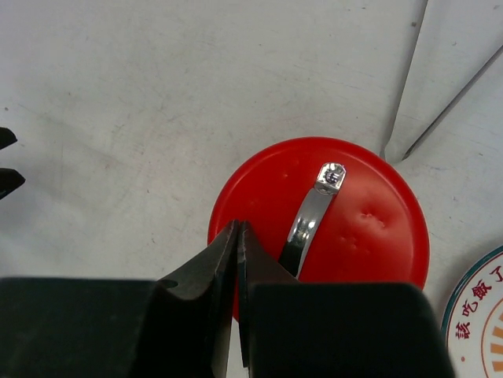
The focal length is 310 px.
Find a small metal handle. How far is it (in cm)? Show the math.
Position in the image: (310, 217)
Opposite edges: (297, 211), (320, 222)
Span in pixels = √((320 - 297)² + (222 - 211)²) = 25 px
Real span ≈ 1.0 cm
Distance from the camera = focal length × real span / span in pixels = 310 × 1.0 / 25 = 12.4 cm
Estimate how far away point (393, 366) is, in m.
0.028
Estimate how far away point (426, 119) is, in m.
0.296
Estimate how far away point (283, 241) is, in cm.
14.4
